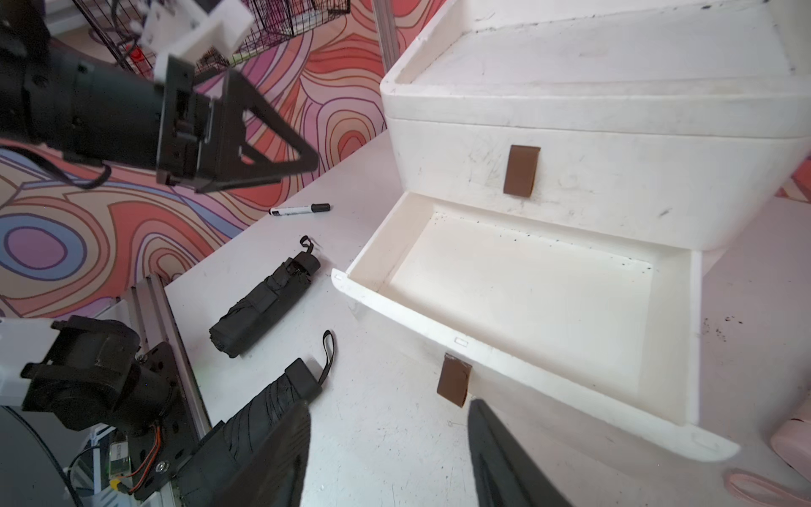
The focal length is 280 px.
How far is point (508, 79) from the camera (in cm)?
23.4
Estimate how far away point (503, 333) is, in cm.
26.7
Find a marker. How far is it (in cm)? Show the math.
Position in the image: (300, 209)
Opposite edges: (268, 212), (331, 206)
Size in the image = √((331 - 268)² + (212 - 206)²) = 63 px
Actual size ≈ 14.2 cm
Depth = focal length · actual size / size in the image = 280 · 14.2 / 63 = 63.1 cm
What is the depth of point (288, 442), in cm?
7.5
